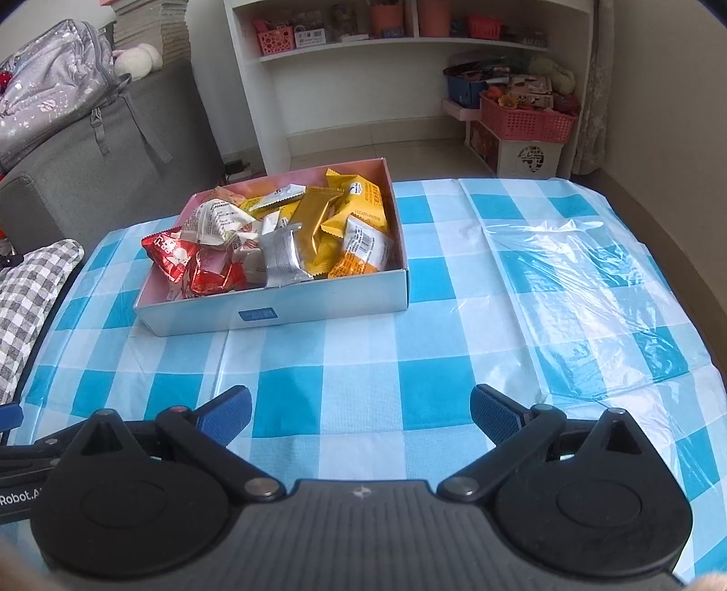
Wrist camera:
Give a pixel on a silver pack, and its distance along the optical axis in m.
(284, 259), 0.252 m
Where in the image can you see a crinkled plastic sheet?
(586, 273)
